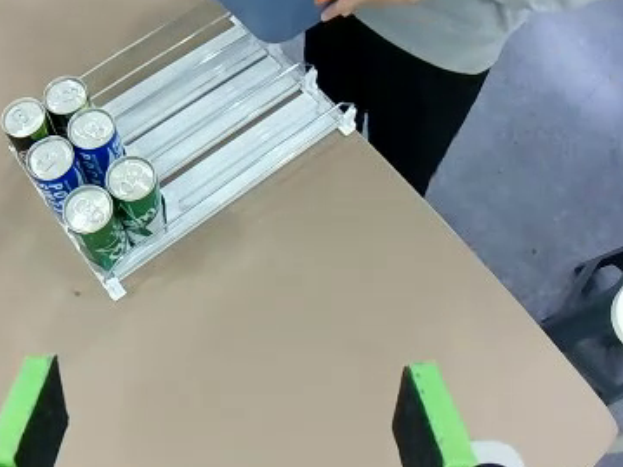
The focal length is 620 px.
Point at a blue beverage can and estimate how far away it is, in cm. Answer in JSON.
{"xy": [91, 129], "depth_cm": 64.6}
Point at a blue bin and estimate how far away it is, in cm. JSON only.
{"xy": [283, 7], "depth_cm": 59.6}
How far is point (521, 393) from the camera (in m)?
0.662
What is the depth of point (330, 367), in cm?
68.2
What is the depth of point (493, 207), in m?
1.741
